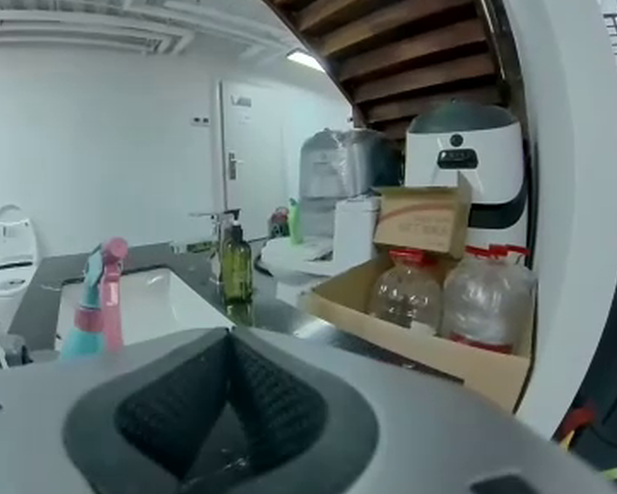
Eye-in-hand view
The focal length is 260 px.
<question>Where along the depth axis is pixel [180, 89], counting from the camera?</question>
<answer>Approximately 215.9 centimetres</answer>
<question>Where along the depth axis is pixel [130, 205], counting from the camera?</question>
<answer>Approximately 205.5 centimetres</answer>
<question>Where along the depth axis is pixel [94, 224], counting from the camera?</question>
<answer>Approximately 183.4 centimetres</answer>
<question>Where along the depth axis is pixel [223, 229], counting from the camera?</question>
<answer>Approximately 52.9 centimetres</answer>
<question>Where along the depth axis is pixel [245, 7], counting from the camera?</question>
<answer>Approximately 179.5 centimetres</answer>
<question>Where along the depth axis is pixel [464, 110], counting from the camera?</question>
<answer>Approximately 95.5 centimetres</answer>
